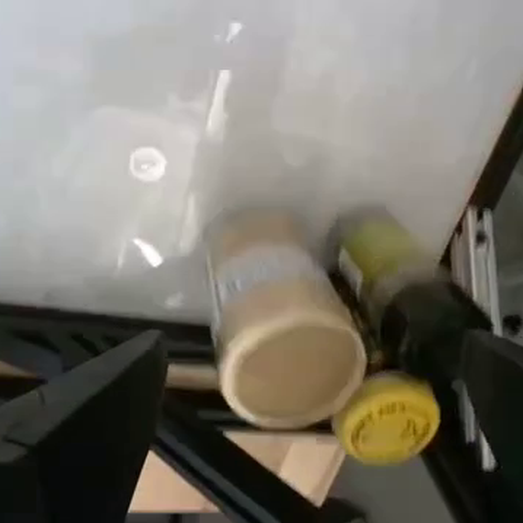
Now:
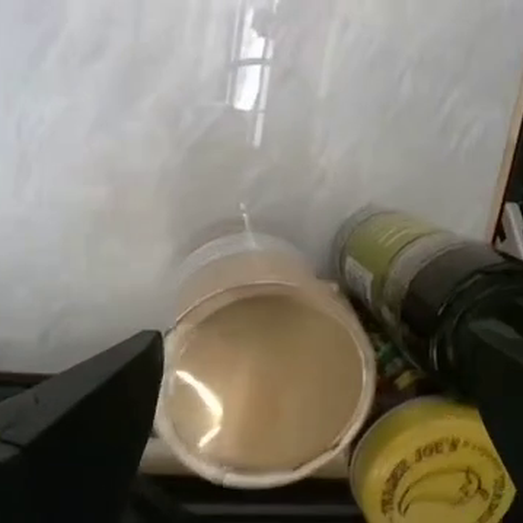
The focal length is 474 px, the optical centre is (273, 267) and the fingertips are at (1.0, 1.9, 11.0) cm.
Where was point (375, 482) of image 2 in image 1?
[349, 425]
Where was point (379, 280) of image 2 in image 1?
[368, 282]
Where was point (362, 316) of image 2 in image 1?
[348, 298]
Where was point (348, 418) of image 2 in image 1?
[340, 390]
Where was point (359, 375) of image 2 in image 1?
[352, 368]
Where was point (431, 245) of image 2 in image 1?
[409, 274]
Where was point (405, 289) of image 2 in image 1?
[389, 299]
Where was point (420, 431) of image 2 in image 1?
[383, 397]
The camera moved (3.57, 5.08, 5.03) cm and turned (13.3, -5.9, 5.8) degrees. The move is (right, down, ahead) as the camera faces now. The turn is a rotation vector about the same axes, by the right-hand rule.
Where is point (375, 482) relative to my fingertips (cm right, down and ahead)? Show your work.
Match in image 1: (349, 425)
Lens distortion: small
Without the rotation = (349, 425) rotated by (-13.3, 5.9, -5.8) degrees = (436, 553)
Shift in y = 553 - 482 = 71 px
Pixels from centre = 553 - 267 = 286 px
Depth = (focal length * move down - pixels from centre * move ahead) / shift = (474 * 5.08 - 286 * 5.03) / 71 = (2407.92 - 1438.58) / 71 = 969.34 / 71 = 13.7 cm
Right of the camera = (x - centre x) * depth / focal length = (375 - 273) * 13.7 / 474 = 2.9 cm
Down from the camera = (y - centre y) * depth / focal length = (482 - 267) * 13.7 / 474 = 6.2 cm
From the fingertips = (right, down, depth) - fingertips = (2.9, 6.2, 13.7) - (1.0, 1.9, 11.0) = (1.9, 4.3, 2.7) cm
Would the fingertips close on that exact spot? no
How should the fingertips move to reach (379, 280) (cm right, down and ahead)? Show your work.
Match in image 1: (368, 282)
Lens distortion: small
Without the rotation = (368, 282) rotated by (-13.3, 5.9, -5.8) degrees = (431, 384)
Shift in y = 384 - 280 = 104 px
Pixels from centre = 384 - 267 = 117 px
Depth = (focal length * move down - pixels from centre * move ahead) / shift = (474 * 5.08 - 117 * 5.03) / 104 = (2407.92 - 588.51) / 104 = 1819.41 / 104 = 17.5 cm
Right of the camera = (x - centre x) * depth / focal length = (379 - 273) * 17.5 / 474 = 3.9 cm
Down from the camera = (y - centre y) * depth / focal length = (280 - 267) * 17.5 / 474 = 0.5 cm
From the fingertips = (right, down, depth) - fingertips = (3.9, 0.5, 17.5) - (1.0, 1.9, 11.0) = (2.9, -1.4, 6.5) cm
Would the fingertips close on that exact spot? no
